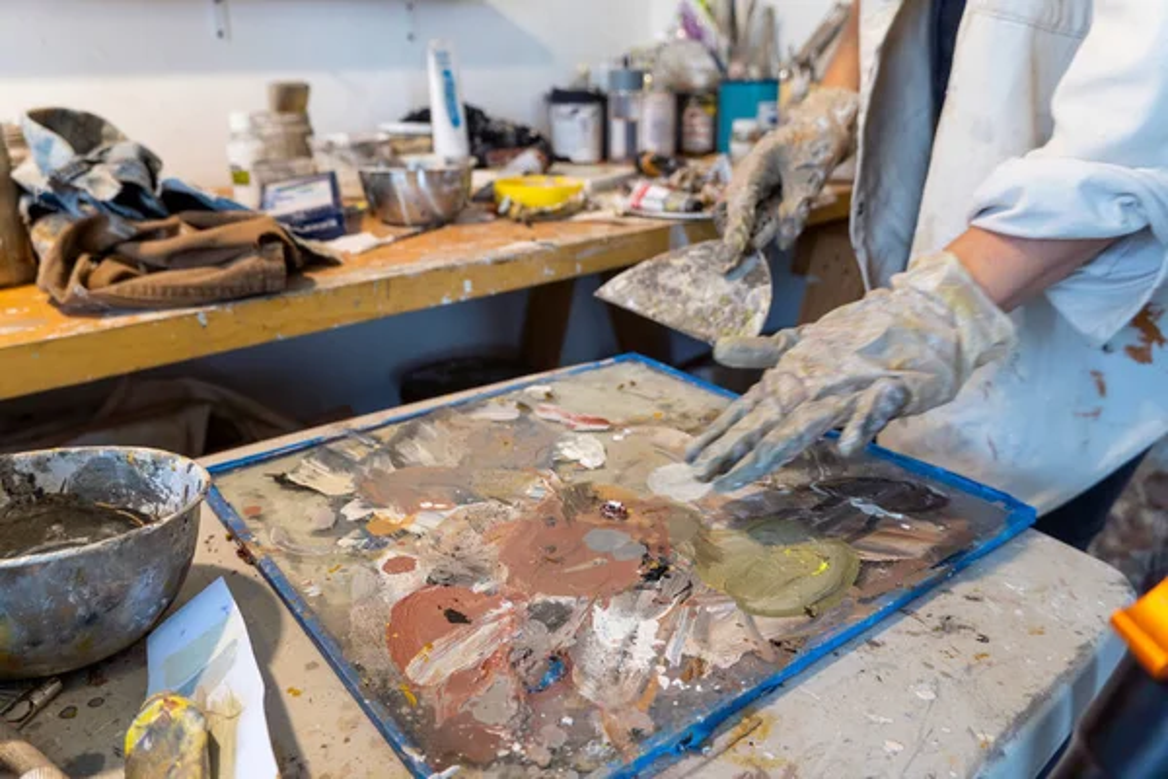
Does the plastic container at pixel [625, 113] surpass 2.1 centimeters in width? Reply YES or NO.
YES

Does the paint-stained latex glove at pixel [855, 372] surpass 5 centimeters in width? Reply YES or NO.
YES

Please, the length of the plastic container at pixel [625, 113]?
approximately 14 centimeters

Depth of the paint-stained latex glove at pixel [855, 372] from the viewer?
approximately 85 centimeters

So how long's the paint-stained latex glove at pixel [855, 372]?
approximately 26 centimeters

